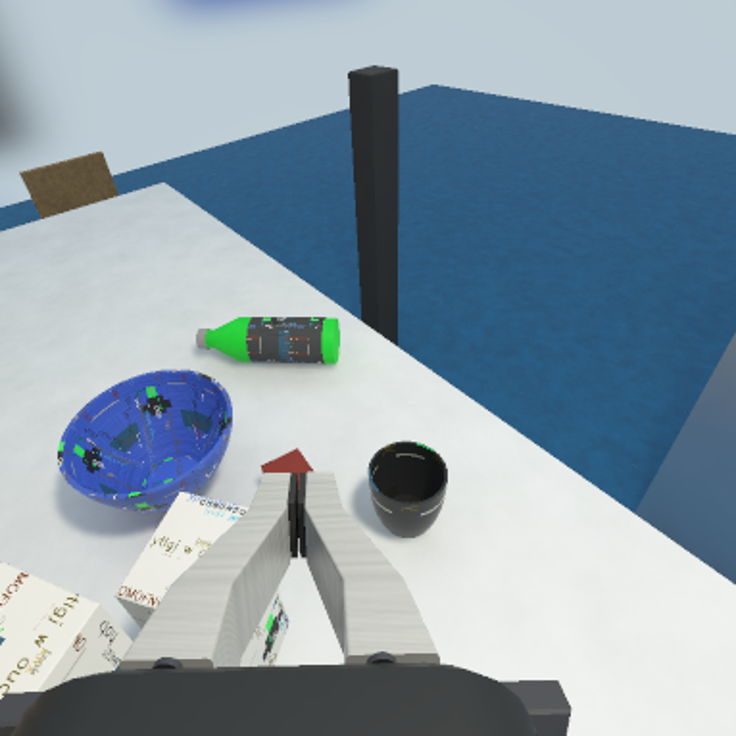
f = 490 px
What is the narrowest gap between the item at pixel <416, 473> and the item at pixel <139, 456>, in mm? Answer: 142 mm.
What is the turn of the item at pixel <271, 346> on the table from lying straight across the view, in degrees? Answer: 5 deg.
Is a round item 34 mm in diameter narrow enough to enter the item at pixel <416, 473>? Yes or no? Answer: Yes.
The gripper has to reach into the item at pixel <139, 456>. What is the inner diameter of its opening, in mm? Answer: 165 mm.
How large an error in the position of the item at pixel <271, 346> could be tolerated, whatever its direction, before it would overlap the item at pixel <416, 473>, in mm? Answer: 203 mm.
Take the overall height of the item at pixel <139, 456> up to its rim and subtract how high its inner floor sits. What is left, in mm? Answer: 93 mm.
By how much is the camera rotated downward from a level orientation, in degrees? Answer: 41 deg.
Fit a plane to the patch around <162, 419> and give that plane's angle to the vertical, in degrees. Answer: 31 deg.
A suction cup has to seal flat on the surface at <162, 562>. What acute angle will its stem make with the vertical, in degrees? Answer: 0 deg.
